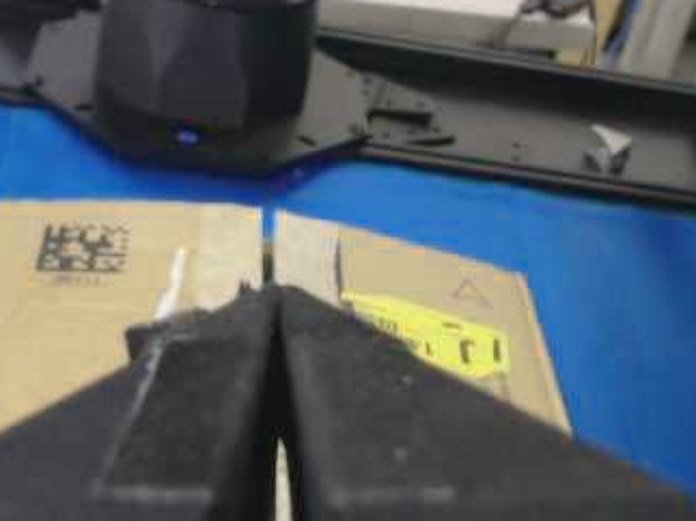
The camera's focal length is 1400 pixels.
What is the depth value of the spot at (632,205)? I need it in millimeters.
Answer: 864 millimeters
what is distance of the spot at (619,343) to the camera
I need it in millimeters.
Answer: 722 millimeters
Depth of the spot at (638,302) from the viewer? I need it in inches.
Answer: 30.1 inches
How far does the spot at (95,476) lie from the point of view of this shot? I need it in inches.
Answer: 3.9 inches
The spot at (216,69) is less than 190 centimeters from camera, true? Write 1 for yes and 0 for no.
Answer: 1
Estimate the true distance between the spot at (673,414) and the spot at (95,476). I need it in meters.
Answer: 0.608 meters
